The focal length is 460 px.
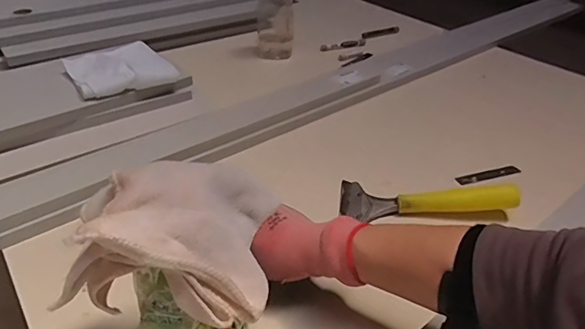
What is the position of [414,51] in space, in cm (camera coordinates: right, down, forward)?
(36.4, -33.6, 138.1)

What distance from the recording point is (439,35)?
4.189ft

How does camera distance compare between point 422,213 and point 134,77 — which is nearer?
point 422,213

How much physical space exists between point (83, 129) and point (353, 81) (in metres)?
0.447

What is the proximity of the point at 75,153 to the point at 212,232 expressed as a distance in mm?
471

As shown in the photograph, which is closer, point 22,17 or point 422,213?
point 422,213

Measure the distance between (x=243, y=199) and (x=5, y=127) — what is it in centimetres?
48.7

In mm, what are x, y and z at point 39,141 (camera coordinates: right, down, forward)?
(-353, -32, 650)

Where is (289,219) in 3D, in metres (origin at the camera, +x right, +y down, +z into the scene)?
(-0.003, 0.053, 0.444)

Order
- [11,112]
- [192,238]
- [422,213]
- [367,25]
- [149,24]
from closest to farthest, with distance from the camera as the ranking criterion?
[192,238] < [422,213] < [11,112] < [149,24] < [367,25]

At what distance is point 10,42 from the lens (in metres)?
0.873

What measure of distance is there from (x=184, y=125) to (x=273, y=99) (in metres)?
0.166

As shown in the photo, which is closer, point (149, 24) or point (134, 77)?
point (134, 77)

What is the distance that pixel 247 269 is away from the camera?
286 millimetres

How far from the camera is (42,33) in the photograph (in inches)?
35.15

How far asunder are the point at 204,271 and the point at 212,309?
0.90 inches

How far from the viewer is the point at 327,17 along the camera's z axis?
1.482m

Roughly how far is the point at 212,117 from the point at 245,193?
43.1cm

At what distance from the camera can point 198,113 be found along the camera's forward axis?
0.749 meters

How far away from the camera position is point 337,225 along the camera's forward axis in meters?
0.398

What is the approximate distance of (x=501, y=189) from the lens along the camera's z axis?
21.72 inches

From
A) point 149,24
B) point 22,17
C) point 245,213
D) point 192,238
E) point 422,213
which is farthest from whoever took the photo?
point 149,24

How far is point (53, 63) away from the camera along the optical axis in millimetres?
768
